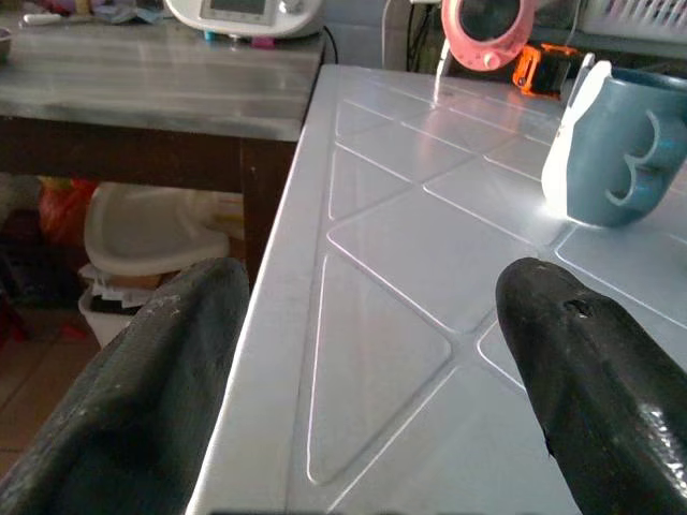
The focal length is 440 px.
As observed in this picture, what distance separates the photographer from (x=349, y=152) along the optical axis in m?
0.367

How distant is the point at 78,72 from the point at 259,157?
24.0 cm

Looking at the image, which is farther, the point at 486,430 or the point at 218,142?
the point at 218,142

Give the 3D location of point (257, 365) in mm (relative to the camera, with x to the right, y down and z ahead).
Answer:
(-33, 42, 163)

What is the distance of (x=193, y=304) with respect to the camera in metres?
0.075

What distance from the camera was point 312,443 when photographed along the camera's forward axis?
137 mm

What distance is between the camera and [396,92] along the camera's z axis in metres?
0.573

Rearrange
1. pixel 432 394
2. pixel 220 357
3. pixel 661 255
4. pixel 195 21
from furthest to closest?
pixel 195 21, pixel 661 255, pixel 432 394, pixel 220 357

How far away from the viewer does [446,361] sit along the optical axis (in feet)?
0.573

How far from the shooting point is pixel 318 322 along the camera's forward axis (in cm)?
18.7

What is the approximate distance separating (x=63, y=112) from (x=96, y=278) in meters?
0.548

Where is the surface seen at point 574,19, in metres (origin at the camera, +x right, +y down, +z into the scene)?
(0.348, -0.354, 0.649)

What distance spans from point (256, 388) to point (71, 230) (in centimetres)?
103.9

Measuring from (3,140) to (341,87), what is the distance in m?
0.383

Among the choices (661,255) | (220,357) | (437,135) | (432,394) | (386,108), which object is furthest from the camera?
(386,108)

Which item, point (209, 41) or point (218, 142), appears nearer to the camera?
point (218, 142)

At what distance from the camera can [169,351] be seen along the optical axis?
0.211 feet

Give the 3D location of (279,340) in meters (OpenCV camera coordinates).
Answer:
(-0.026, 0.035, 0.175)

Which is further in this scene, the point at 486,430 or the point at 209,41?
the point at 209,41

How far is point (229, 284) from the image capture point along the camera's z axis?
90mm

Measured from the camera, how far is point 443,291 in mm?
215

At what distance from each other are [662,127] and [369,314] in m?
0.196

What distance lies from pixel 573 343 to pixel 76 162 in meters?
0.518
